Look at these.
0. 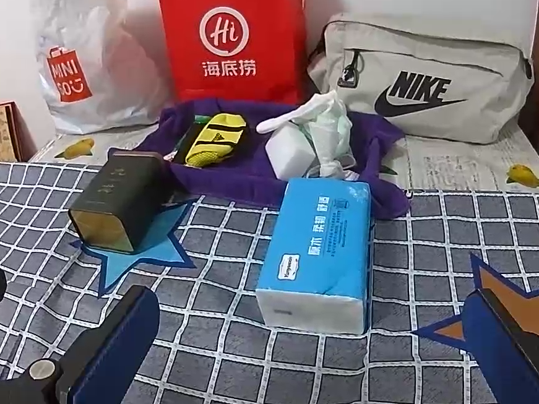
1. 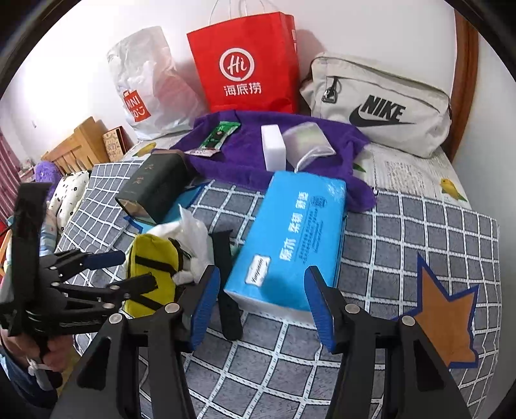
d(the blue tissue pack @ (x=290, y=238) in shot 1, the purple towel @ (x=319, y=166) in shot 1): 18.1 centimetres.
